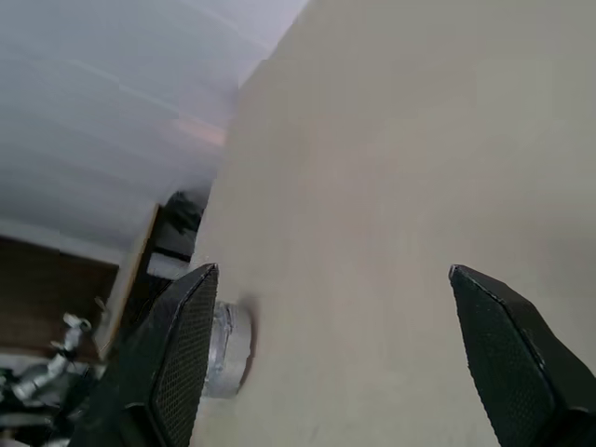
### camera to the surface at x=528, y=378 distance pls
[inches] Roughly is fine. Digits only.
3

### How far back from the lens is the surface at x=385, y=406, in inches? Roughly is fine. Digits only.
7

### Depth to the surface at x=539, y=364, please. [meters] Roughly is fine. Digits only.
0.07

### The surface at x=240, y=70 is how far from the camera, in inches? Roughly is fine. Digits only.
32

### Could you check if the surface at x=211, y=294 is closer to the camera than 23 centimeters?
Yes

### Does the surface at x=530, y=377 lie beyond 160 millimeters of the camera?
No

